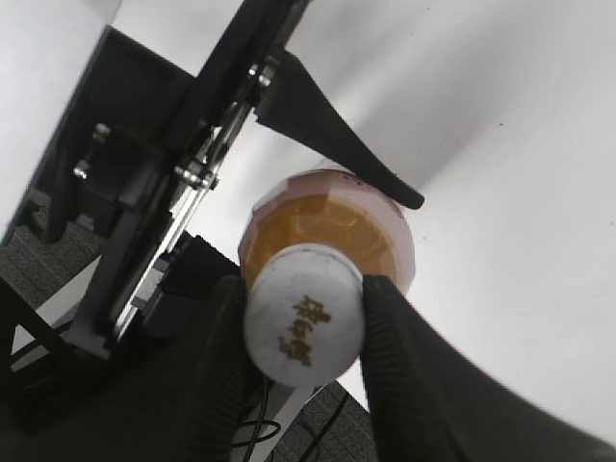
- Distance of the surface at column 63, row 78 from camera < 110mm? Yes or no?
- yes
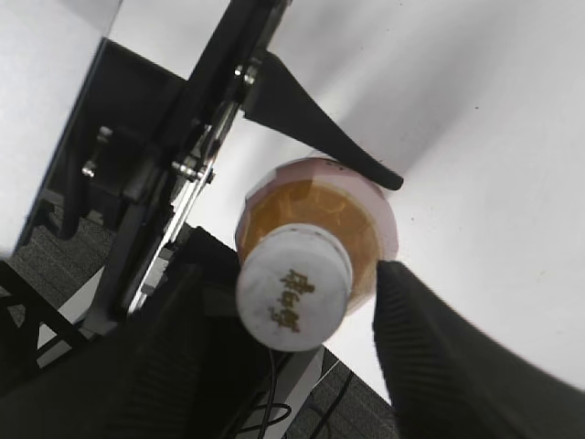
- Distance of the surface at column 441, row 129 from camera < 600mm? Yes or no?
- yes
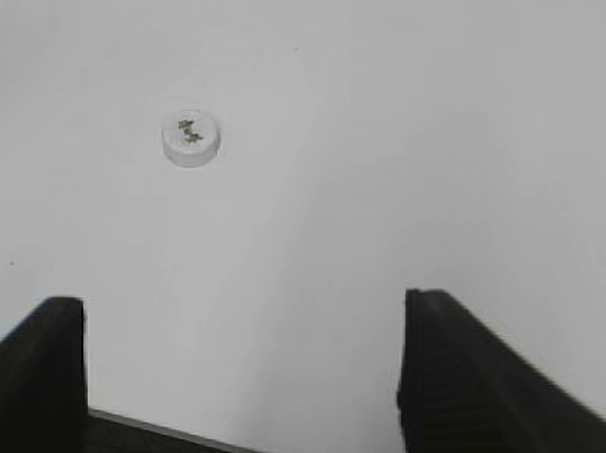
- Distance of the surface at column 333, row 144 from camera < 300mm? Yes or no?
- no
